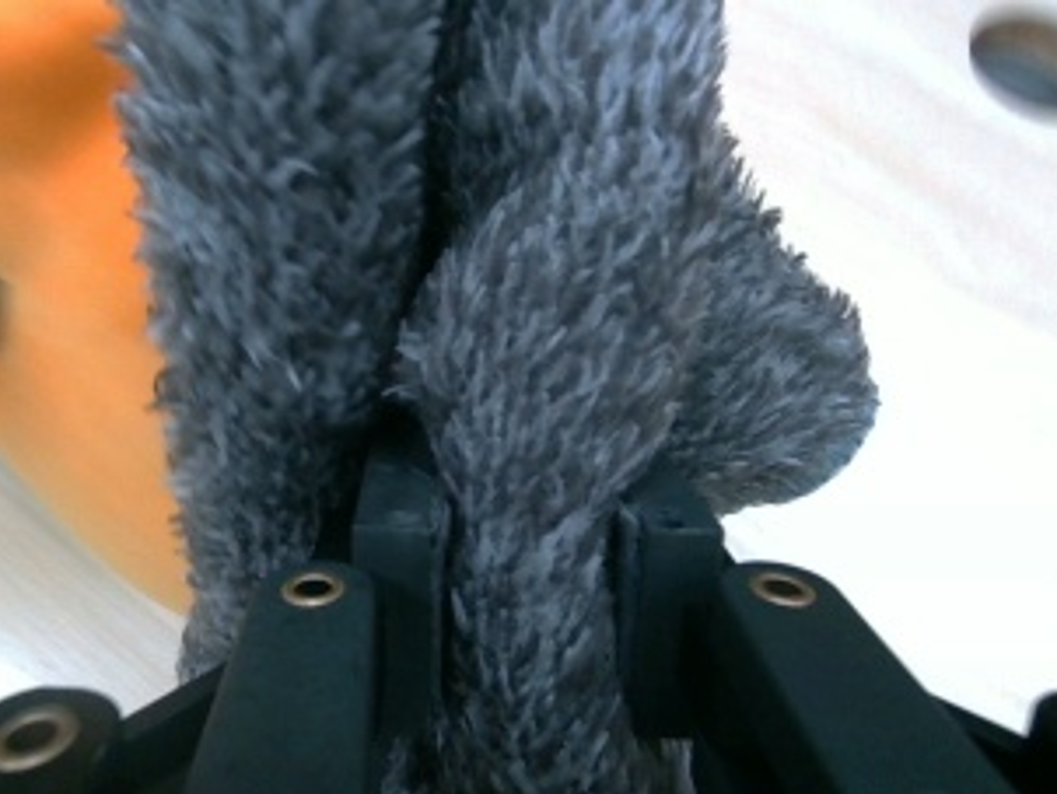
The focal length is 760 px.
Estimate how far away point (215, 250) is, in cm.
7.1
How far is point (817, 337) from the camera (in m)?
0.09
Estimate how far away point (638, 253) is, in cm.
7.1
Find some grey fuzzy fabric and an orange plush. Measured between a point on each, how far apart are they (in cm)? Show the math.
Grey fuzzy fabric: at (523, 316), depth ≈ 7.2 cm
Orange plush: at (33, 316), depth ≈ 11.7 cm
Offset in the image plane ≈ 7.1 cm
Depth offset = 11.7 − 7.2 = 4.5 cm
Total distance = √(offset in the image plane² + depth offset²) = √(7.1² + 4.5²) = 8.4 cm
